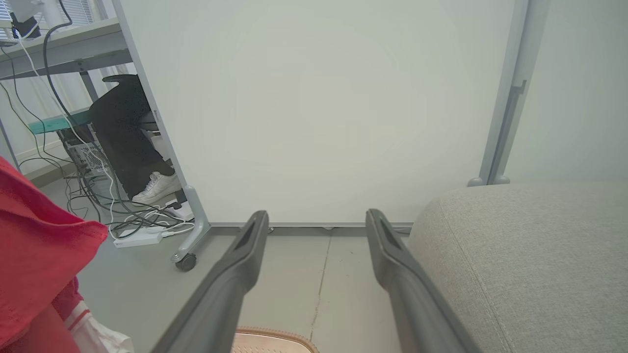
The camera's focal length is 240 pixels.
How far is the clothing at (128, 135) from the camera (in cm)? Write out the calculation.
Actual span ≈ 50.5 cm
Opposite edges: (110, 90), (148, 183)
Span in pixels = √((148 - 110)² + (183 - 90)²) = 100 px
Depth = focal length · actual span / span in pixels = 240 · 50.5 / 100 = 121.2 cm
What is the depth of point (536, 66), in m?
0.568
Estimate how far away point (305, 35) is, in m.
0.601
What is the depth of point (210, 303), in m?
0.065
